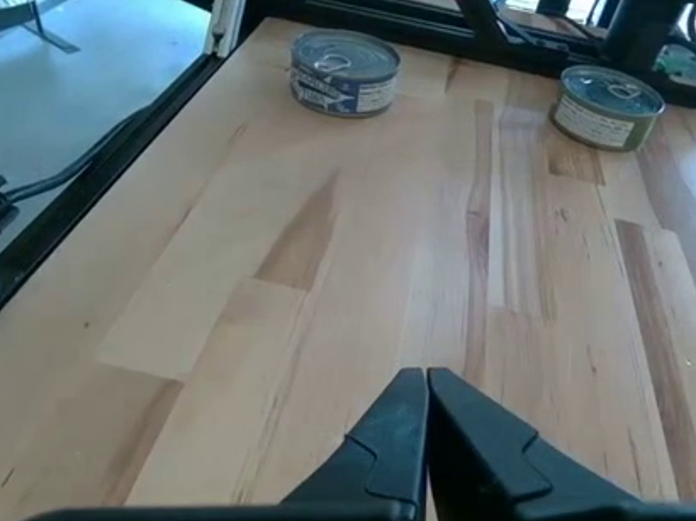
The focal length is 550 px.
**With the camera looking straight north, which compass direction, east or west, leads from the albacore tuna can at column 608, row 109 toward the silver-lidded can at column 343, row 72?**
west

**Which edge should a side-to-side scan start from, left or right, if the albacore tuna can at column 608, row 109 is meant to come ahead of the silver-lidded can at column 343, row 72?**
right

